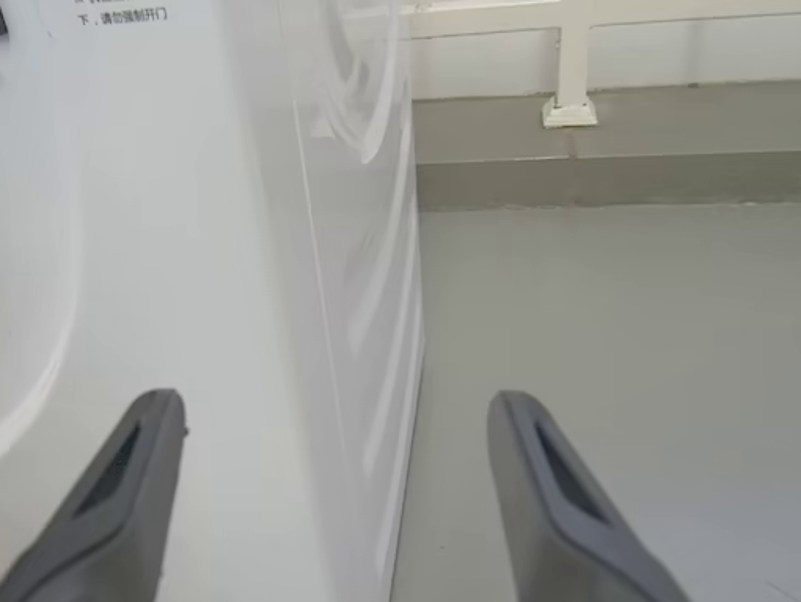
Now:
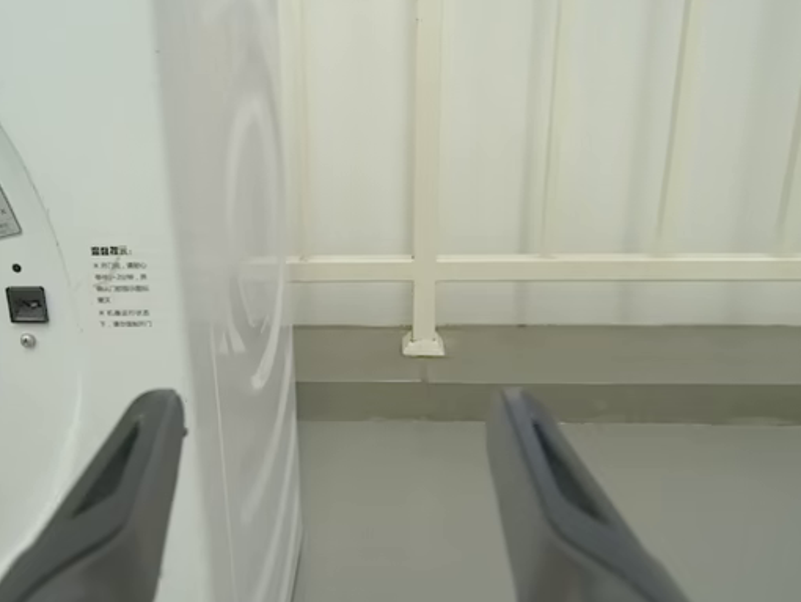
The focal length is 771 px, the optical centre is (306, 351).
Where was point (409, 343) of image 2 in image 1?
[552, 111]
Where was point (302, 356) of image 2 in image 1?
[422, 133]
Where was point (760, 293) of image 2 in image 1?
out of view
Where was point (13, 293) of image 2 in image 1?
out of view
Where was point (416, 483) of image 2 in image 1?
[562, 284]
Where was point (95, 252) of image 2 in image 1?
out of view
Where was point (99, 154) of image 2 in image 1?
out of view
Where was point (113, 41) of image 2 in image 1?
out of view
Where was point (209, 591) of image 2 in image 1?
[303, 452]
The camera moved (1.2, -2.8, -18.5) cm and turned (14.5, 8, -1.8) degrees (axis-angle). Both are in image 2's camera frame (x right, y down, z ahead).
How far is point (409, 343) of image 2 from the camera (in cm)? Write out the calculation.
In image 1: (552, 111)
Lens distortion: small
With the camera's turn undone = (552, 111) rotated by (-14.5, -8, 1.8) degrees = (433, 324)
Disparity in x = 433 - 409 = 24 px
Pixels from centre = 433 - 306 = 127 px
Depth = (focal length * move right - pixels from centre * move ahead) / disparity = (771 * 1.2 - 127 * (-18.5)) / 24 = (925.2 - (-2349.5)) / 24 = 3274.7 / 24 = 136.4 cm
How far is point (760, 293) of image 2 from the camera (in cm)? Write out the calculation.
In image 1: out of view, so can't triangulate
Depth ~ 145.9 cm
